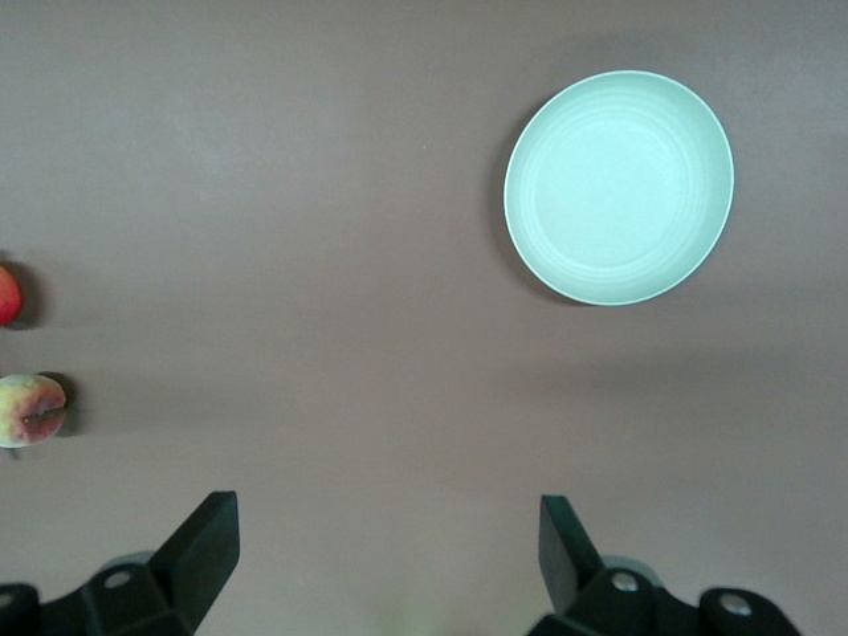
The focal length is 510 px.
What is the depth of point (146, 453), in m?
0.609
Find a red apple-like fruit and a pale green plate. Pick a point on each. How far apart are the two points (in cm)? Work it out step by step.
Red apple-like fruit: pixel (33, 400), depth ≈ 54.7 cm
Pale green plate: pixel (619, 186), depth ≈ 51.2 cm
Gap in the image plane ≈ 65.6 cm
Depth gap = 54.7 - 51.2 = 3.5 cm
Total distance = √(gap in the image plane² + depth gap²) = √(65.6² + 3.5²) = 65.7 cm
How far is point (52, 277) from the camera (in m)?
0.564
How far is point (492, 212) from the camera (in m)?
0.531
